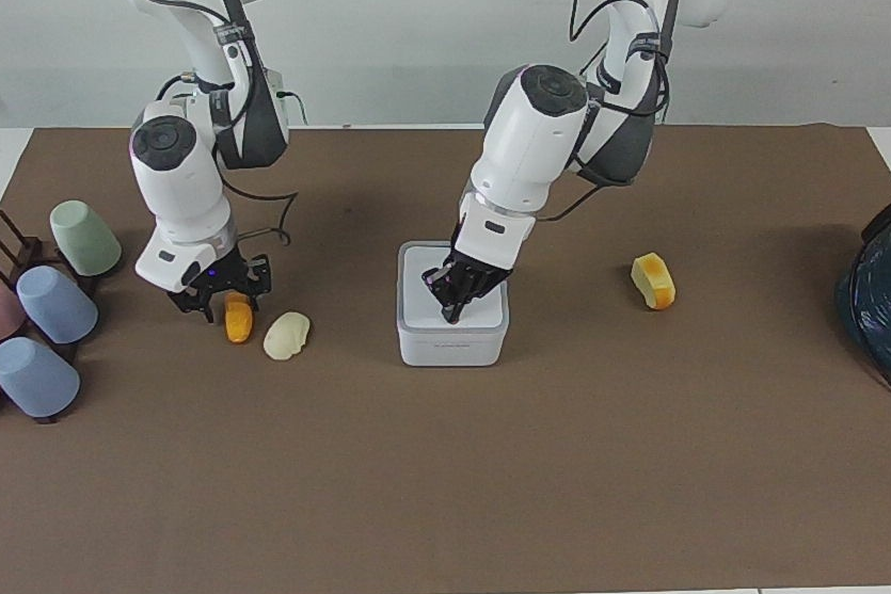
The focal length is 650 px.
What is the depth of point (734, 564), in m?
0.805
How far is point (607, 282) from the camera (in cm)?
104.6
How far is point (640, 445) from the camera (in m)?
0.894
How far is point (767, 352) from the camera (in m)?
0.975
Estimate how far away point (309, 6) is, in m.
1.738
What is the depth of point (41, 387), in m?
0.837
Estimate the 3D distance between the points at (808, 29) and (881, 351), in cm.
126.0
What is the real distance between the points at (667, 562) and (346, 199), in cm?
72.7
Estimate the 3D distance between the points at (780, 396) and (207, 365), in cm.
82.7
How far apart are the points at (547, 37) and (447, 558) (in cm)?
147.0
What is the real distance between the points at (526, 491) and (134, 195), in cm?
80.7
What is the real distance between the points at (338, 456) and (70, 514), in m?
0.338
